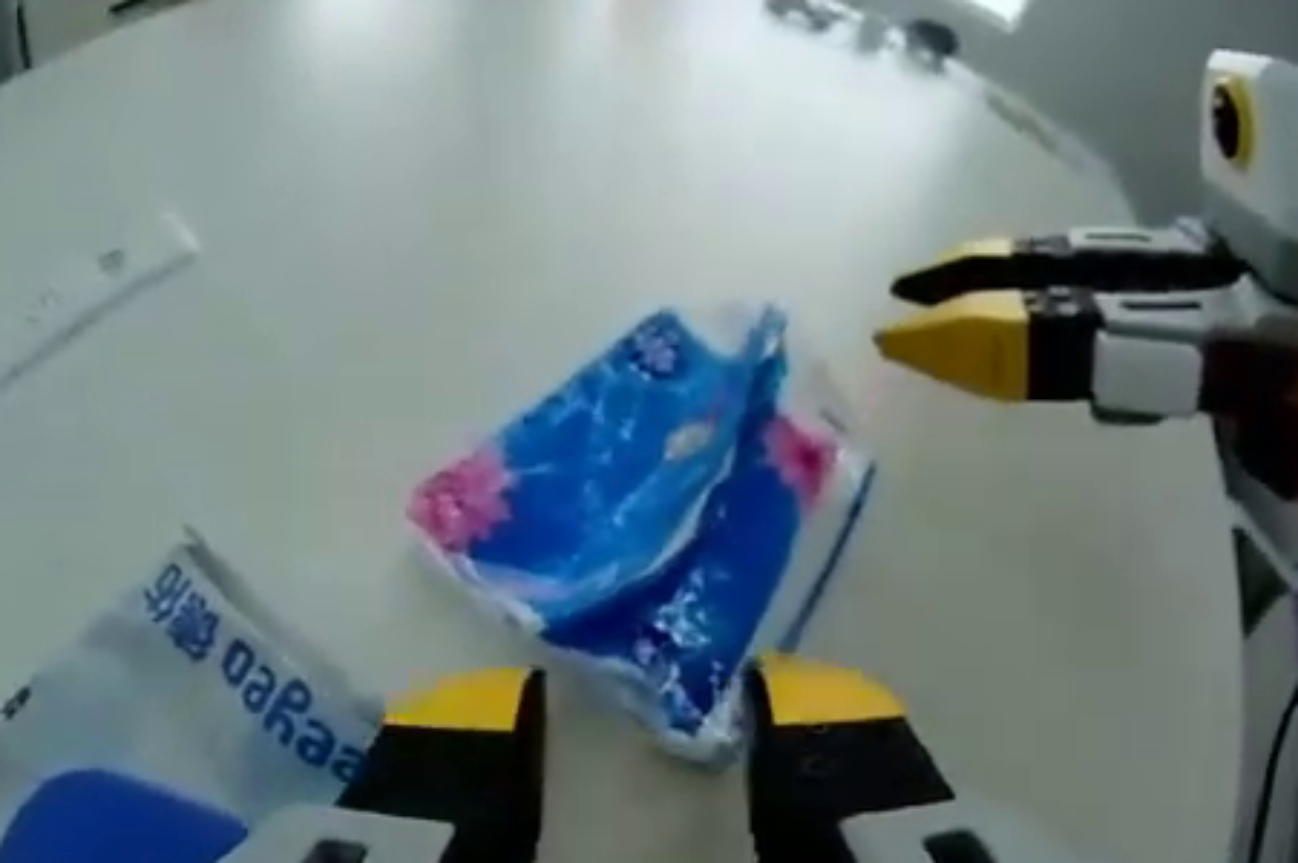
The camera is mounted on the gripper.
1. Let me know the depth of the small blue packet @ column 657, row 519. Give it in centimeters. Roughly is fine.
The camera is 16 centimeters from the small blue packet @ column 657, row 519.
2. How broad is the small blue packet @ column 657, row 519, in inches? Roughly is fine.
That'd be about 4 inches.
